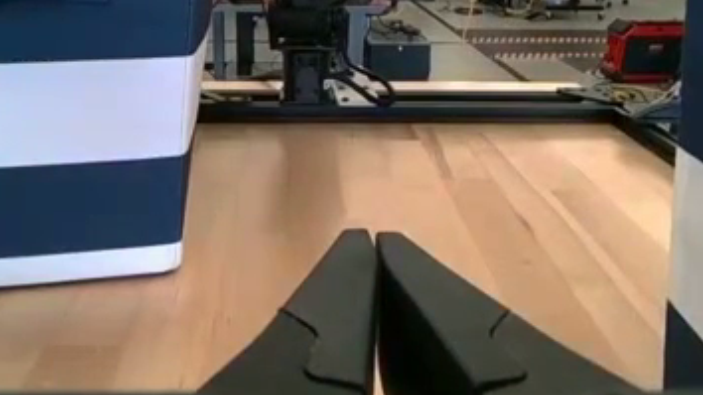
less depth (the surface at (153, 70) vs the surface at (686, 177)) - The surface at (686, 177)
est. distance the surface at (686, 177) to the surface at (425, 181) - 15.6 inches
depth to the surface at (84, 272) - 17.1 inches
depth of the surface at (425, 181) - 24.5 inches
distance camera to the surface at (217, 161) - 25.5 inches
